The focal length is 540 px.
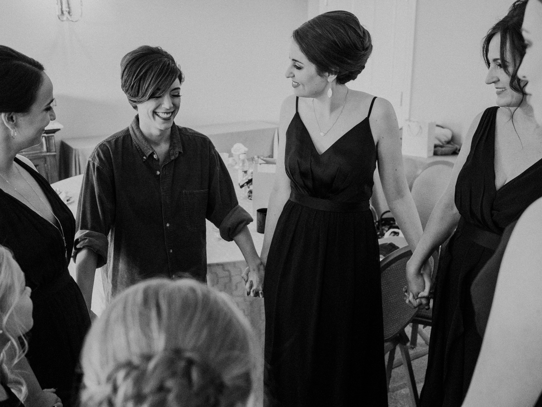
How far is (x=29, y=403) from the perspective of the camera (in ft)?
4.54

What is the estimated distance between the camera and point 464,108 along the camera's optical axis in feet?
16.4

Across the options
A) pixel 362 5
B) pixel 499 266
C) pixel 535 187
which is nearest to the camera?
pixel 499 266

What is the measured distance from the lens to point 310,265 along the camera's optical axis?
79.8 inches

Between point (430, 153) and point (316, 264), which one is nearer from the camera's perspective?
point (316, 264)

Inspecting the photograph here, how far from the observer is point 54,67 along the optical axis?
17.7 ft

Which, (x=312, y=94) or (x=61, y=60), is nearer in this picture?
(x=312, y=94)

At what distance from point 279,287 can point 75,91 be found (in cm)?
434

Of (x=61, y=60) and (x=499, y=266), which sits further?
(x=61, y=60)

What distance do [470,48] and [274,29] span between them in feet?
8.77

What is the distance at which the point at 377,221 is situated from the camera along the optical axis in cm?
335

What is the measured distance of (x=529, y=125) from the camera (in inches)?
64.3

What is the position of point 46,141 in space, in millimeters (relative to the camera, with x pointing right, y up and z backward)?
(-2052, 570, -4990)

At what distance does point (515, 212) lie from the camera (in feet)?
5.11

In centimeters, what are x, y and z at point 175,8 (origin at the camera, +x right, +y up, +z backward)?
(-105, 214, -598)

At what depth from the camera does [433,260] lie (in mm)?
2179

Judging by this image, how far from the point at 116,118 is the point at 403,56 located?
3.13 metres

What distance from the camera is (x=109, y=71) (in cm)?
574

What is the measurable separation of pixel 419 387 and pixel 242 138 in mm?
3889

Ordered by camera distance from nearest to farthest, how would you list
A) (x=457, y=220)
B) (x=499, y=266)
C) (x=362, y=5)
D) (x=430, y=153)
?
(x=499, y=266)
(x=457, y=220)
(x=430, y=153)
(x=362, y=5)

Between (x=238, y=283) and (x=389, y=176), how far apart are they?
0.90 metres

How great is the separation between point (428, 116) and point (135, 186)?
4120 mm

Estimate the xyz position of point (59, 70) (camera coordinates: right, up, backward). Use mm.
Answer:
(-2104, 1324, -5452)
